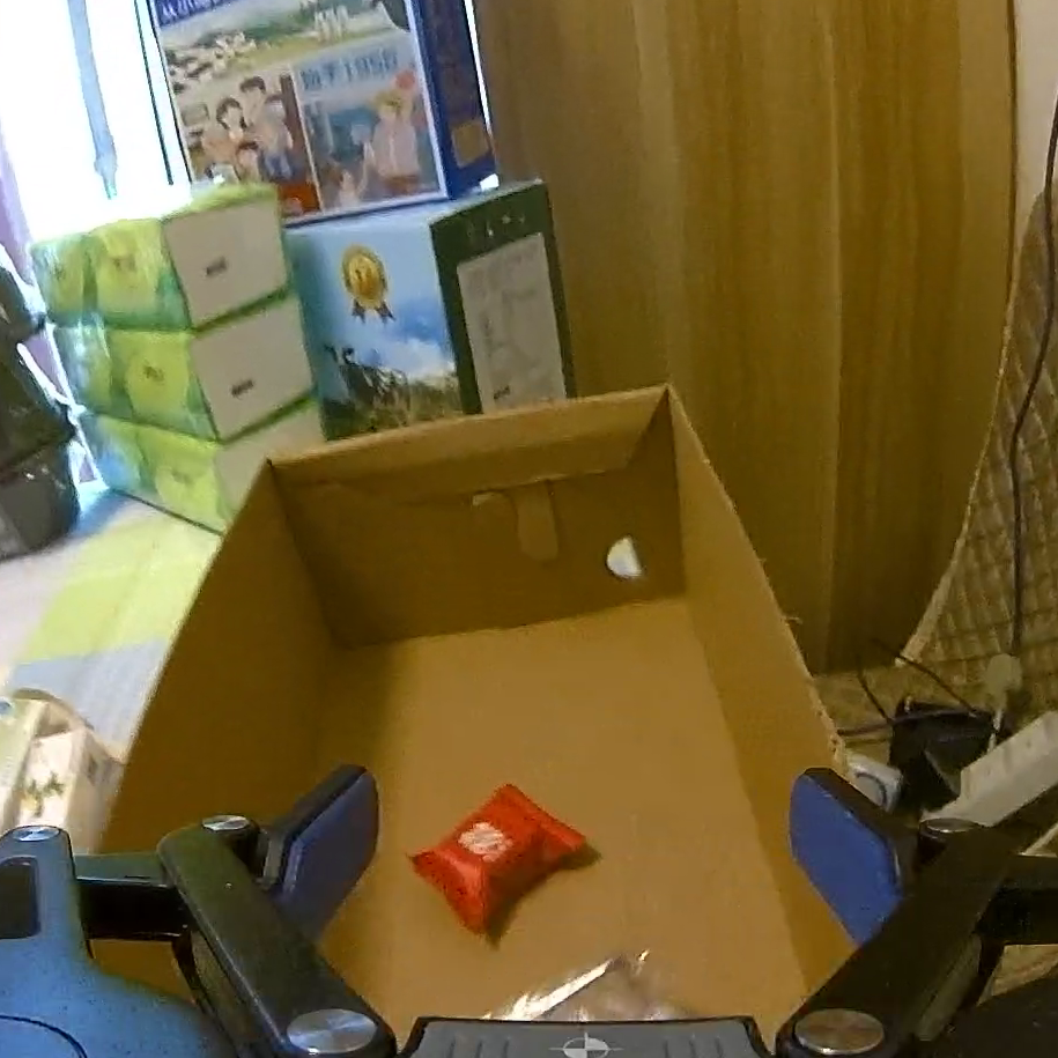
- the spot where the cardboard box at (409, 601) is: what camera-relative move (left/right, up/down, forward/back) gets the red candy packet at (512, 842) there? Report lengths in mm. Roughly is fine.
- Left: 67 mm; up: 93 mm; forward: 136 mm.
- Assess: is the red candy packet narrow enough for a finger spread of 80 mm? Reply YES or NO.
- YES.
